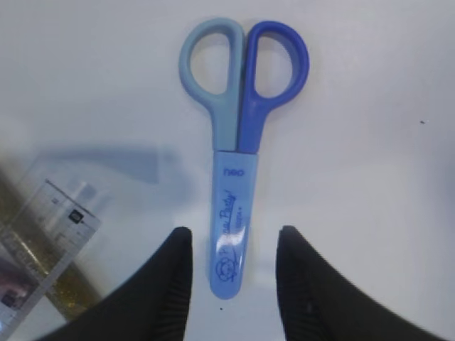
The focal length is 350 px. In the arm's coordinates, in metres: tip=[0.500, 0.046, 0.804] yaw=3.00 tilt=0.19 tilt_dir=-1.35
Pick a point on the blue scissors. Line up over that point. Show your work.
Blue scissors: pixel (239, 134)
Where the gripper would land: (239, 223)
Gap right in the image ≈ -0.001 m
Gap up in the image ≈ 0.039 m
Image right, in the arm's axes = (cos(yaw), sin(yaw)) = (cos(3.00), sin(3.00)) = (-0.990, 0.141)
Image up, in the arm's axes = (-sin(yaw), cos(yaw)) = (-0.141, -0.990)
Move = gap right * image right + gap up * image up = -0.001 * (-0.990, 0.141) + 0.039 * (-0.141, -0.990) = (-0.005, -0.039) m
Target = tip + move = (0.500, 0.046) + (-0.005, -0.039) = (0.495, 0.007) m
Distance to move = sqrt((-0.005)^2 + (-0.039)^2) = 0.039 m
Already lined up (within 0.02 m)? 0.039 >= 0.02, so no
